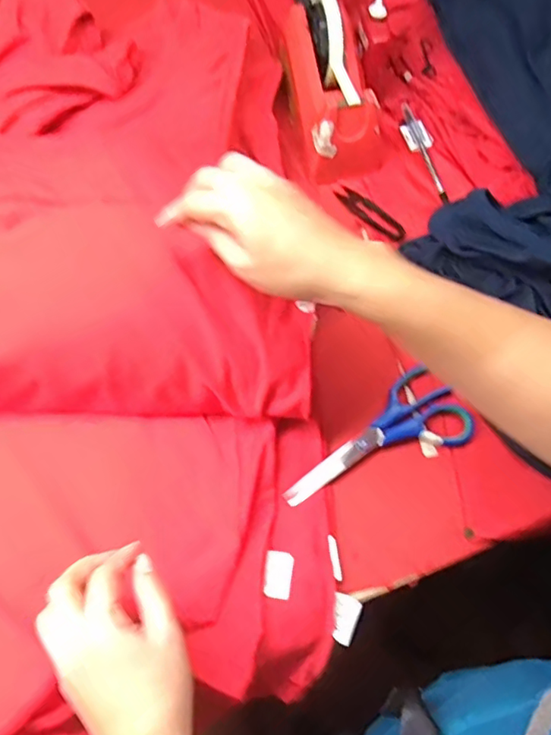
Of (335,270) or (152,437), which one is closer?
(335,270)

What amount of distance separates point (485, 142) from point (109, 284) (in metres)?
0.416

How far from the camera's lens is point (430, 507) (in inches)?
18.85

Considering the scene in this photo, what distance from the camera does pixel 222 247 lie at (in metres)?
0.362

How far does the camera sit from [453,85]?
24.96 inches

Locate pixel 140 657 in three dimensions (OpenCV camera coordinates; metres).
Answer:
(-0.078, 0.167, 0.319)

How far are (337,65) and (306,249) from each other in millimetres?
342

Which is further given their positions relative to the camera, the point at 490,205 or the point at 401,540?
the point at 490,205

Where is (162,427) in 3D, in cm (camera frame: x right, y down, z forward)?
(-10.0, 5.3, 48.9)

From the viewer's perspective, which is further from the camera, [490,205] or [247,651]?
[490,205]

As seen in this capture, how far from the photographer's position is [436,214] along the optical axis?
0.551 meters

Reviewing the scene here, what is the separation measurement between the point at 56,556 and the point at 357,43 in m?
0.590

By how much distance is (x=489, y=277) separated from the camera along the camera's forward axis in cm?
52.0

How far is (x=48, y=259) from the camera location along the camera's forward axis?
42.0 cm

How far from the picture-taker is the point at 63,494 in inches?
18.58

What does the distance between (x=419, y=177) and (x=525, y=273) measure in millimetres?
181

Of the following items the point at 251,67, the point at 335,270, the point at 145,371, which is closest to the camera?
the point at 335,270

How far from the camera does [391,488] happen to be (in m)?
0.485

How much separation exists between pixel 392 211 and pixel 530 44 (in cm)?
19.4

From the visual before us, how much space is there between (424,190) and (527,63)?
0.470 ft

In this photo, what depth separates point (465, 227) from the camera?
0.523 metres

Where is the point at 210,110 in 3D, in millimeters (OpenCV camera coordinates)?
(-60, -238, 518)

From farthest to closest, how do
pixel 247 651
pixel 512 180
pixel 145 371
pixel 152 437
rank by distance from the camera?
1. pixel 512 180
2. pixel 152 437
3. pixel 145 371
4. pixel 247 651
